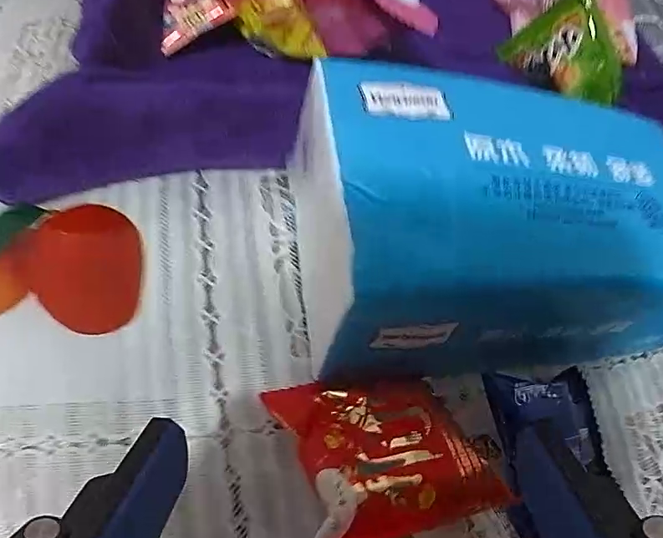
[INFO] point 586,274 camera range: 12.8 centimetres
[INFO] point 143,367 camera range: 14.8 centimetres
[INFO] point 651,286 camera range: 13.5 centimetres
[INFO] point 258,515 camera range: 13.3 centimetres
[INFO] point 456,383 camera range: 16.5 centimetres
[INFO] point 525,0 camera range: 28.9 centimetres
